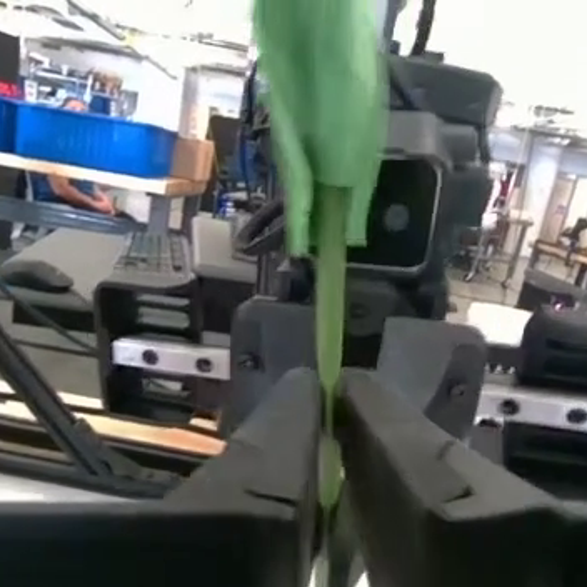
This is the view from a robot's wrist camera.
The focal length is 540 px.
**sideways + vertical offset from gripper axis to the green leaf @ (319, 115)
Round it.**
Left by 0 inches; up by 2 inches

